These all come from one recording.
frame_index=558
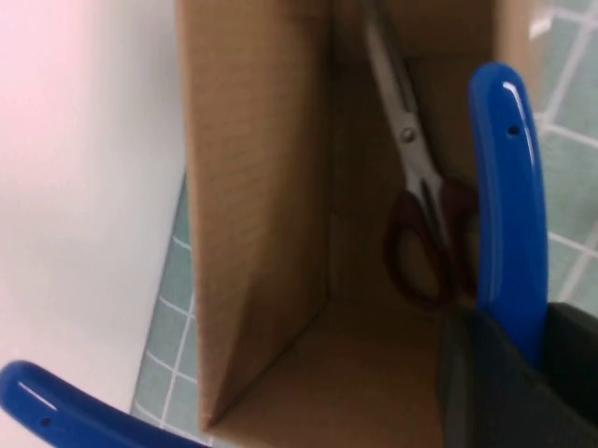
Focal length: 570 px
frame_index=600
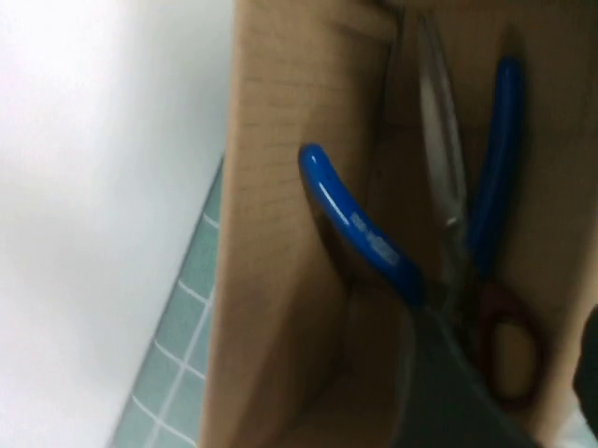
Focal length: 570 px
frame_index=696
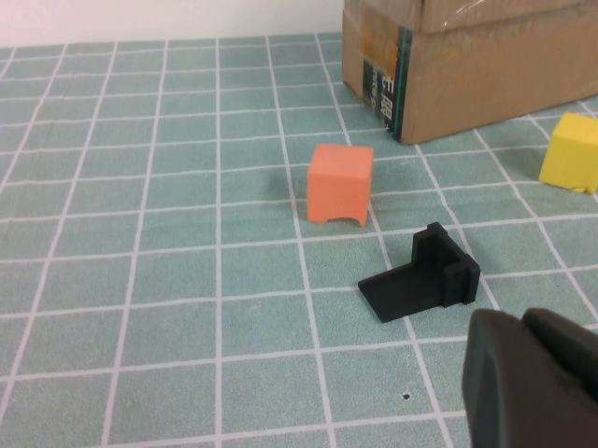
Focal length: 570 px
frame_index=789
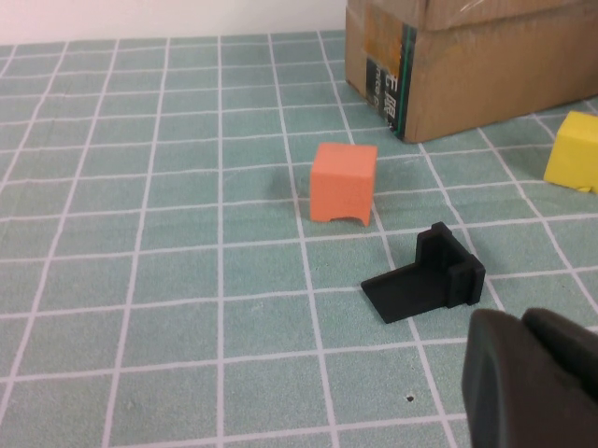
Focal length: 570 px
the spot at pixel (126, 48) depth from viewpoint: 0.550 m
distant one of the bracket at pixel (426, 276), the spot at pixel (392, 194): the spot at pixel (392, 194)
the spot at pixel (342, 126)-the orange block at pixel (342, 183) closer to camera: the orange block at pixel (342, 183)
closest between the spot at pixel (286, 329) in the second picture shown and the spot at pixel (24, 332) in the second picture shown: the spot at pixel (286, 329) in the second picture shown
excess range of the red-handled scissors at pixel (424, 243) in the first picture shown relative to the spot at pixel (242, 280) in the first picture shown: 0.057 m
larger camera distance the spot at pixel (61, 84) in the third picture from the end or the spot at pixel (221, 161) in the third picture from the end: the spot at pixel (221, 161) in the third picture from the end
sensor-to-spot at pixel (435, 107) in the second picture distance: 0.235 m
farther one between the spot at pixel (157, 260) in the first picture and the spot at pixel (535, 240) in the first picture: the spot at pixel (157, 260) in the first picture
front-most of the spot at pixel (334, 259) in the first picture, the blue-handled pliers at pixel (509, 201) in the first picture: the blue-handled pliers at pixel (509, 201) in the first picture
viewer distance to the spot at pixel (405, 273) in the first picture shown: 0.302 m
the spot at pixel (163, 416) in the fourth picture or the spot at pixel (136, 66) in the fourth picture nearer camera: the spot at pixel (163, 416) in the fourth picture
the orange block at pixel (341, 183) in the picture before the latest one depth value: 0.329 m
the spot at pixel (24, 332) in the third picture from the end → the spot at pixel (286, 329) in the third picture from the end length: 0.146 m
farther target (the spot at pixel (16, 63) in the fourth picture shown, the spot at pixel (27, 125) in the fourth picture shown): the spot at pixel (16, 63) in the fourth picture shown
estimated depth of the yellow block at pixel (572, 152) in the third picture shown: 0.355 m
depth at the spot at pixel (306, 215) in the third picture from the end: 0.216 m
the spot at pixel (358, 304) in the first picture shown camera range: 0.323 m
